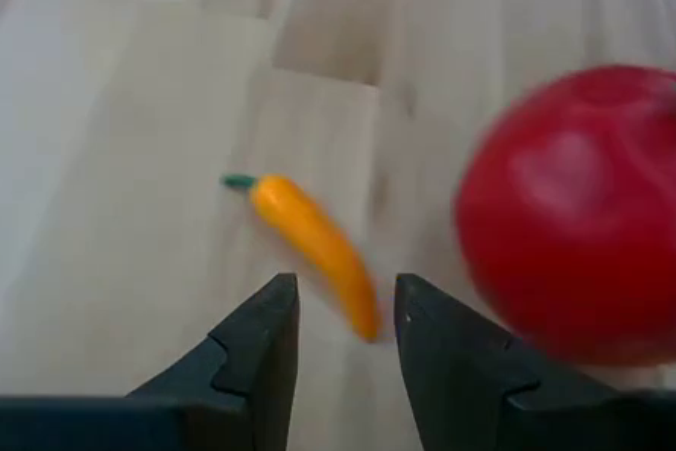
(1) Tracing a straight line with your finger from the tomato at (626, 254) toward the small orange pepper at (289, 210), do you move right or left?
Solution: left
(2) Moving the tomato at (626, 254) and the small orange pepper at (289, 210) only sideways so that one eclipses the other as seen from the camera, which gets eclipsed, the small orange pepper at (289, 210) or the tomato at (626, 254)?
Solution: the small orange pepper
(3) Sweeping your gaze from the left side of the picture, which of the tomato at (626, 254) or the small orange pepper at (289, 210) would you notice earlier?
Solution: the small orange pepper
